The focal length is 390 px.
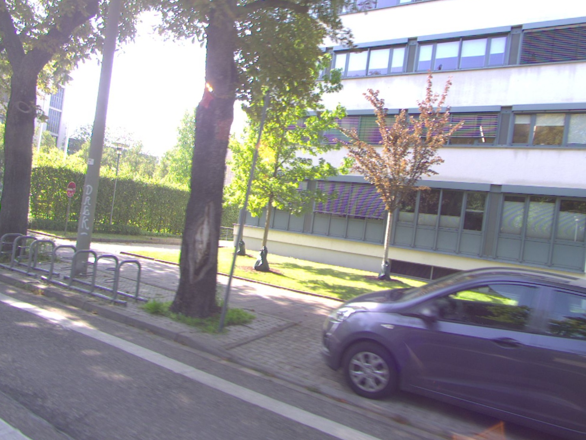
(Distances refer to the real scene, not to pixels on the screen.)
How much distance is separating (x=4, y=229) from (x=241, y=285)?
5.51 metres

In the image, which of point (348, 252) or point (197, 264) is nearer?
point (197, 264)

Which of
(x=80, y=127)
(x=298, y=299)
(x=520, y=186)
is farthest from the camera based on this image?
(x=80, y=127)

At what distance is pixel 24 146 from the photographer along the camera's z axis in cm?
926

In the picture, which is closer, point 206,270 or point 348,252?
point 206,270

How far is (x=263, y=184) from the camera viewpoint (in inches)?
479

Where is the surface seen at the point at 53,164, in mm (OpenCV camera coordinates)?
(-10933, -2418, 18188)

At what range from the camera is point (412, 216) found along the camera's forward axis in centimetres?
1669

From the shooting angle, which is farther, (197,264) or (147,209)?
(147,209)

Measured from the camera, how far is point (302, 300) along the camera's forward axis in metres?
8.81

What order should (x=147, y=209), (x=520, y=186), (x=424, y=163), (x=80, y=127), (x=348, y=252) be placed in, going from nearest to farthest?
(x=424, y=163), (x=520, y=186), (x=348, y=252), (x=147, y=209), (x=80, y=127)

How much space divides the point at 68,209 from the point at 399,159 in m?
13.0

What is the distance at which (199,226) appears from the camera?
5.95 m

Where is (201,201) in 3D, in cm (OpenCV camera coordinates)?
(-137, -27, 594)

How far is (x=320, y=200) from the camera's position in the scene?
12.3m

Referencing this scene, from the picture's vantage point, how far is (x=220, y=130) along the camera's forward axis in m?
6.03

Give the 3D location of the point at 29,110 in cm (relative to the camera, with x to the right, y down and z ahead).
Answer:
(-609, -242, 923)

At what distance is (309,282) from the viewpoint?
37.5ft

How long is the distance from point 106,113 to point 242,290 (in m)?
4.72

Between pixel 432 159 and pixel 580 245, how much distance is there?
6106 millimetres

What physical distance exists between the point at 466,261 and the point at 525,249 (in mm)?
2093

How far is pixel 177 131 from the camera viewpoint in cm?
3311

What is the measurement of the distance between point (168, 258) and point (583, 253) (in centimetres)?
1450
